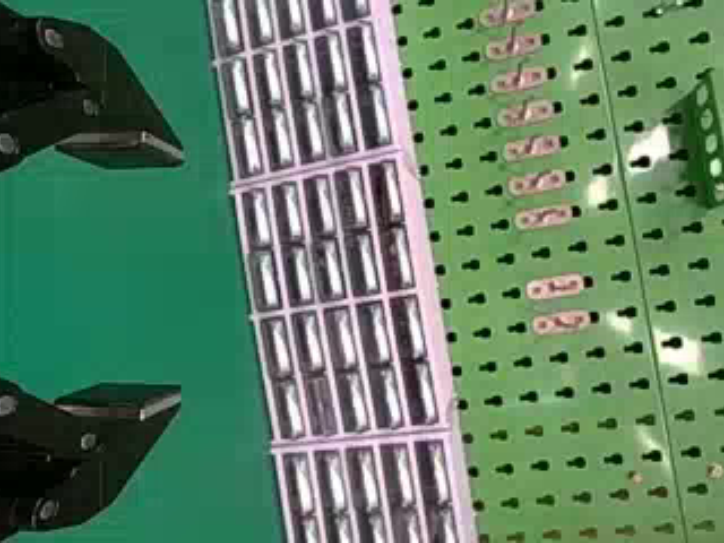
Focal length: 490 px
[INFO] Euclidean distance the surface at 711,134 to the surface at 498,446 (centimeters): 49.8
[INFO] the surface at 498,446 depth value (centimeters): 69.1
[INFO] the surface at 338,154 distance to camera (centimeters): 59.7
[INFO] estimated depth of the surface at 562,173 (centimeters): 66.8
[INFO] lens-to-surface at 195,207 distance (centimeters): 54.7
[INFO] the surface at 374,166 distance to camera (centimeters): 58.1
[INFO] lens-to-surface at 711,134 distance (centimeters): 57.6
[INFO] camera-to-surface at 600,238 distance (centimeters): 65.4
